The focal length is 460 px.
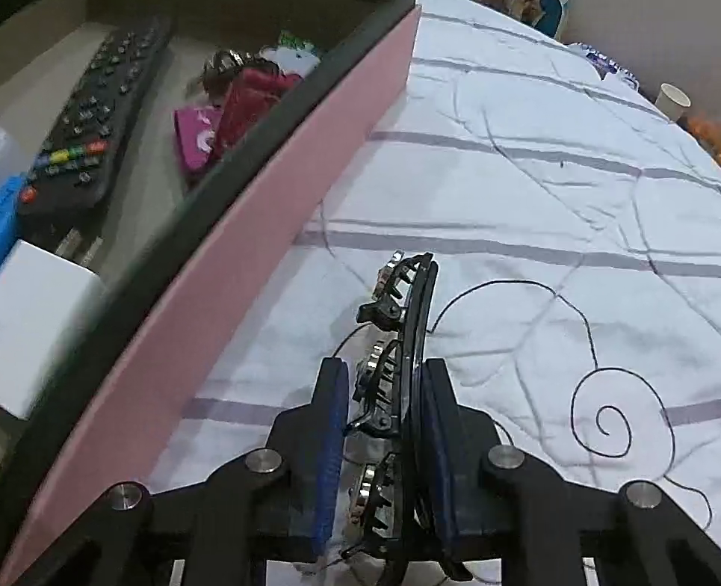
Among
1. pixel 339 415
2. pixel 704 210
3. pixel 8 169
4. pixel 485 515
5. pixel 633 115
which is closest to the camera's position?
pixel 485 515

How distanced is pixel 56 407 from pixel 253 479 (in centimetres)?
4.1

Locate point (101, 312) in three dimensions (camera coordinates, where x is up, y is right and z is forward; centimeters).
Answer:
(-0.5, -5.1, 8.1)

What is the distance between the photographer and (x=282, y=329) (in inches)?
5.70

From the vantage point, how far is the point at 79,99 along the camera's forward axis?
165mm

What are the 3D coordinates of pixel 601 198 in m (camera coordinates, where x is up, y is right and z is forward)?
(0.042, 0.110, 0.188)

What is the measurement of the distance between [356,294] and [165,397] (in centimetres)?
7.1

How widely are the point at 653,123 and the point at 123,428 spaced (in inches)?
11.96

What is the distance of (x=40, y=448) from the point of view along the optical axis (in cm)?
7.0

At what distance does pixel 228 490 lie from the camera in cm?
7.1

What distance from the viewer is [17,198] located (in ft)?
0.445

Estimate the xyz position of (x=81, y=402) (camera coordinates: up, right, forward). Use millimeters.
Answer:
(-23, -56, 79)

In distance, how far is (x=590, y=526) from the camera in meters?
0.064

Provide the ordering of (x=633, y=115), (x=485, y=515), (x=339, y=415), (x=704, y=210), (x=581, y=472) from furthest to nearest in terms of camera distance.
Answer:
1. (x=633, y=115)
2. (x=704, y=210)
3. (x=581, y=472)
4. (x=339, y=415)
5. (x=485, y=515)

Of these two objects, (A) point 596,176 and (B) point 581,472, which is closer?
(B) point 581,472

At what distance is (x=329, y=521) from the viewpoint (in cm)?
7.3

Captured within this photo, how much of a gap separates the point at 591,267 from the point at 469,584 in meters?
0.125

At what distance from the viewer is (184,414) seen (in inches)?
4.97

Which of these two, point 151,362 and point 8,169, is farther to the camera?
point 8,169

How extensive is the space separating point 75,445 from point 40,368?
0.135 feet

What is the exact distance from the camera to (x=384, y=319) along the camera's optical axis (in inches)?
5.22

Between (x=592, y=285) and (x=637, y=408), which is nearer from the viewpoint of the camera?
(x=637, y=408)

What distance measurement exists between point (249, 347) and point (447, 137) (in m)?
0.129
